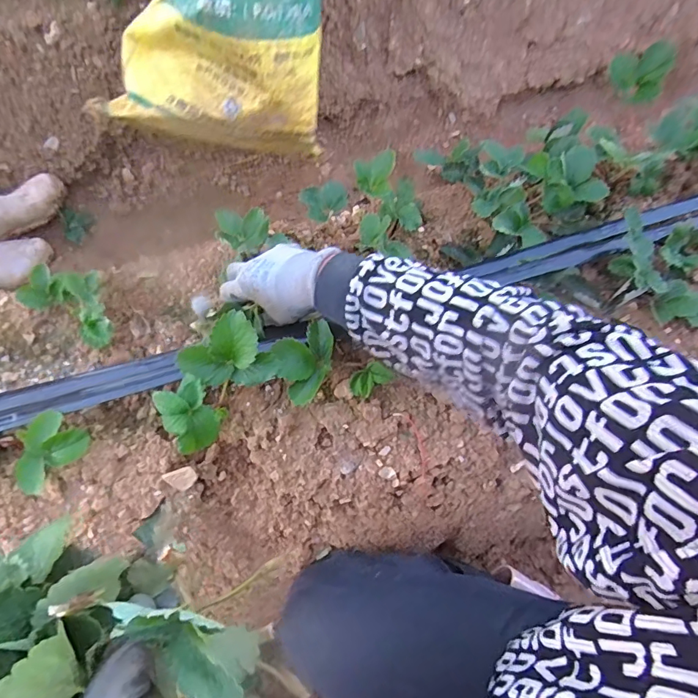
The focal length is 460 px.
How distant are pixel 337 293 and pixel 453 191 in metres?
0.323

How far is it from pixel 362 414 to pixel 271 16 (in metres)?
0.543

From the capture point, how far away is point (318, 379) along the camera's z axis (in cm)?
49.0

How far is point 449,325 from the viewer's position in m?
0.374

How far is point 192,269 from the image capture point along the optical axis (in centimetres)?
58.6

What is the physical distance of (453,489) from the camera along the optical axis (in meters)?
0.561

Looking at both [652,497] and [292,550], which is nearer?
[652,497]

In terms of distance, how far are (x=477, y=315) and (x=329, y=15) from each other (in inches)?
32.91

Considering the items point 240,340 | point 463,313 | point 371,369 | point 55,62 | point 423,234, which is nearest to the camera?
point 463,313

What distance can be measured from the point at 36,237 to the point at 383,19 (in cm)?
81.5

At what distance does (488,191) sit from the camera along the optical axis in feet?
1.927

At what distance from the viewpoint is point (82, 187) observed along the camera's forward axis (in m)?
0.935

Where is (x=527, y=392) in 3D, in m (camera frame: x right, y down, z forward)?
(0.129, 0.032, 0.333)

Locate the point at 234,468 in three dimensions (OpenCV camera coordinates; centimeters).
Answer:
(-12.6, 13.1, 50.5)

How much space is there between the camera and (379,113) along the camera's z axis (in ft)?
3.391

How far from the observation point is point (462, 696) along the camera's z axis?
440mm

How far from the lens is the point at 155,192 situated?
3.222 feet

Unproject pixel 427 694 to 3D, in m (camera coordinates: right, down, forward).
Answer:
(0.077, 0.339, 0.451)

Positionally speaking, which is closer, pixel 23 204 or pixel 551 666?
pixel 551 666

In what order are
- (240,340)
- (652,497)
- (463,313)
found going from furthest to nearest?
1. (240,340)
2. (463,313)
3. (652,497)

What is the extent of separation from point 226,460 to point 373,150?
80.8 centimetres

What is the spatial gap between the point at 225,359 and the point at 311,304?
103 millimetres

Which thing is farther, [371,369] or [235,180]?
[235,180]
